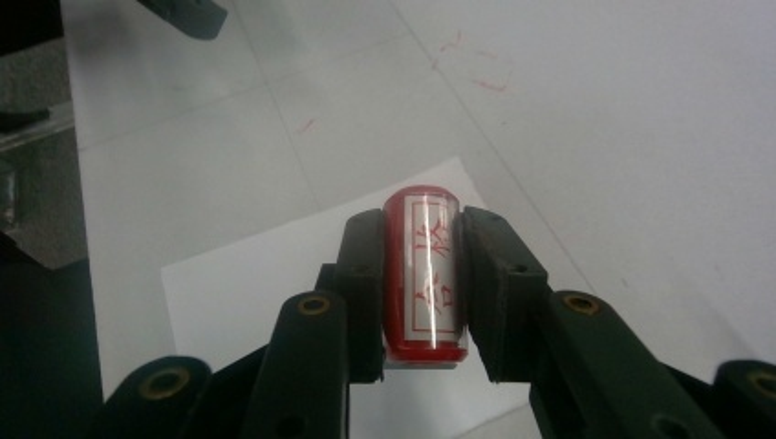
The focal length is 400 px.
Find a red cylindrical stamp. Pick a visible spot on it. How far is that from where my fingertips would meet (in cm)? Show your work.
Where the fingertips would meet: at (418, 242), depth ≈ 11.2 cm
Red cylindrical stamp: at (423, 297), depth ≈ 8.8 cm
Forward = object depth − fingertip depth = 8.8 − 11.2 = -2.4 cm
Right of the fingertips ≈ -0.1 cm
Down from the fingertips ≈ 1.1 cm
Total distance = √(forward² + right² + down²) = √((-2.4)² + (-0.1)² + 1.1²) = 2.6 cm
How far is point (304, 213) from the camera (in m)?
0.188
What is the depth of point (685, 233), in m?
0.176
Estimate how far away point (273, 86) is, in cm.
22.4
